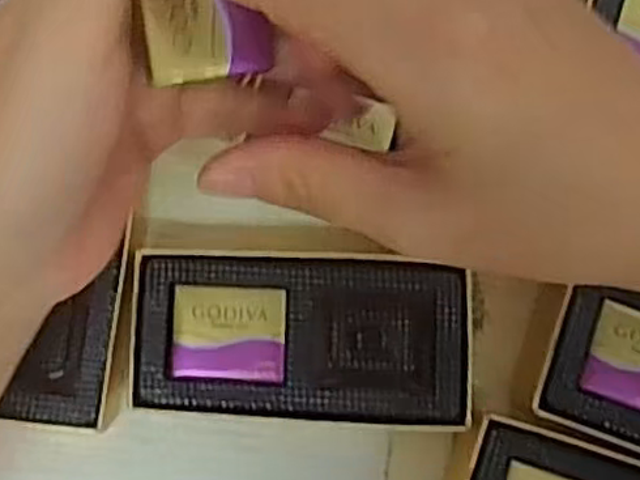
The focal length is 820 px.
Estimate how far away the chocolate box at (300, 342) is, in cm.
29.4
